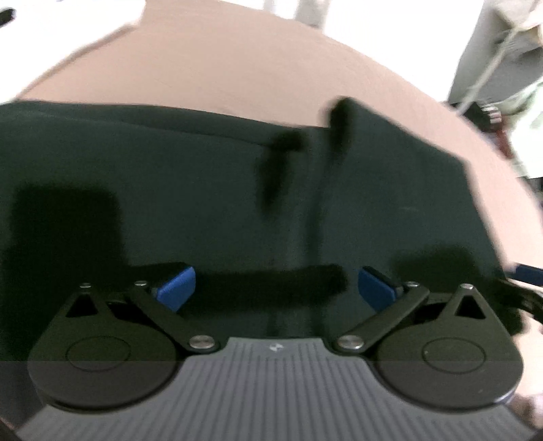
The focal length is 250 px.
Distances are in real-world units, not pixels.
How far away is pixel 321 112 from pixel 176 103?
0.518 ft

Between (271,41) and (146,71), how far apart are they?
0.23 metres

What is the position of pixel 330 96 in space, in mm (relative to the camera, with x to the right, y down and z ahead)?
(73, -160, 300)

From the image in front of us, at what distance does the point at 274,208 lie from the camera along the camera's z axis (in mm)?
170

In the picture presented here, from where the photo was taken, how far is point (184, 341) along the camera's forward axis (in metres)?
0.06

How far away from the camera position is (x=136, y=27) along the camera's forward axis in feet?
0.94

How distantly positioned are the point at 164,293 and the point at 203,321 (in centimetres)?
4.4

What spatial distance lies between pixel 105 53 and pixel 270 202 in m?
0.31

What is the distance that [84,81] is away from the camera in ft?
0.64

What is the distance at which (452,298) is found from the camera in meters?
0.08

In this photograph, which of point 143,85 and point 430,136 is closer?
point 143,85

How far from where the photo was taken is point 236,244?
0.508ft

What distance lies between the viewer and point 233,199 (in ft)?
0.55

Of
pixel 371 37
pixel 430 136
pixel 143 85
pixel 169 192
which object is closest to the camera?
pixel 169 192

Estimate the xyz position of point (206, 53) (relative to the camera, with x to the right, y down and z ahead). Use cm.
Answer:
(-8.9, -21.9, 27.6)

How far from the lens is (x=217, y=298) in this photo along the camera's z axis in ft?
0.46

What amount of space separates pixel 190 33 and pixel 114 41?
0.12 meters

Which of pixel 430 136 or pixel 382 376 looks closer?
pixel 382 376

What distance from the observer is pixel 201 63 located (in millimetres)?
258

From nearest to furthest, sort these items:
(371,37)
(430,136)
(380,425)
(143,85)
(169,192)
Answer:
(380,425) → (169,192) → (143,85) → (430,136) → (371,37)

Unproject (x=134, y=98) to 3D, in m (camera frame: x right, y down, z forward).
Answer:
(-0.135, -0.118, 0.200)

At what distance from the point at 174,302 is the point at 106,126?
0.517 feet

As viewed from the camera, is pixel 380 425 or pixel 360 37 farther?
pixel 360 37
